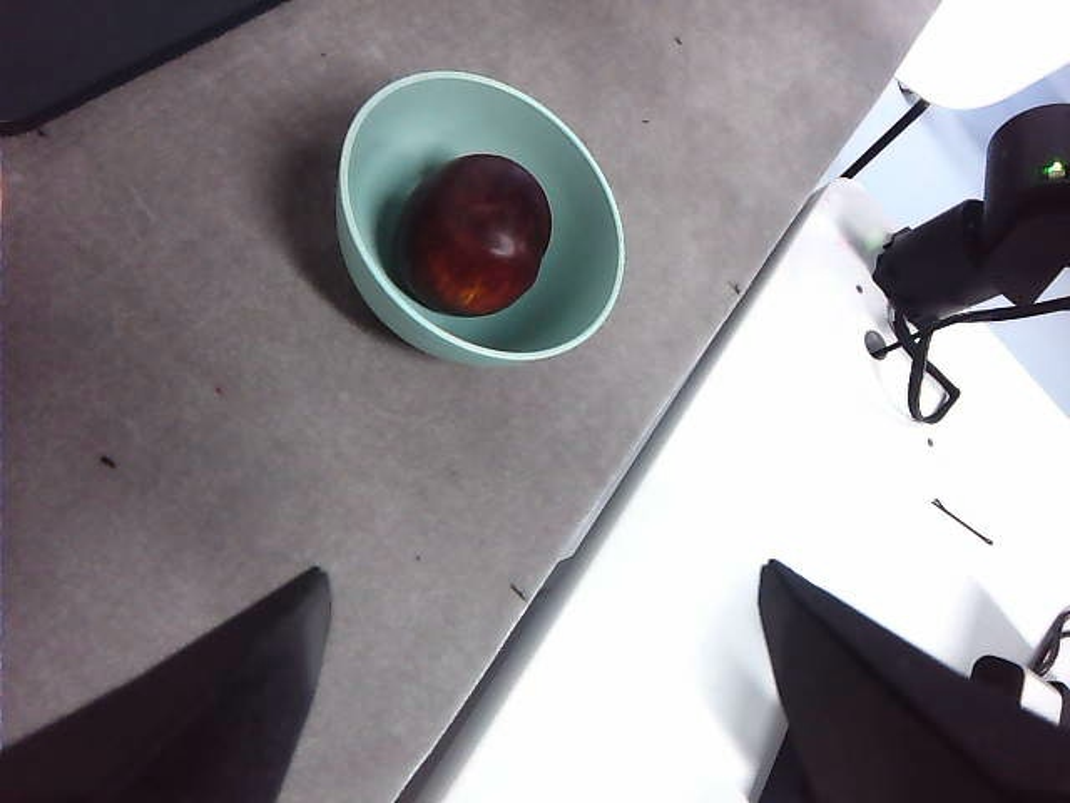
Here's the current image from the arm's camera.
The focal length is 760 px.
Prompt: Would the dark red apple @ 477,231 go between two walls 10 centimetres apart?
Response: yep

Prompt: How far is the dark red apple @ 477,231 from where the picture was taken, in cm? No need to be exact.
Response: The dark red apple @ 477,231 is at a depth of 29 centimetres.

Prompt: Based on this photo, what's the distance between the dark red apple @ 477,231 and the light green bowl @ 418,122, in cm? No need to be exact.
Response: Going straight from the dark red apple @ 477,231 to the light green bowl @ 418,122 covers 6 centimetres.

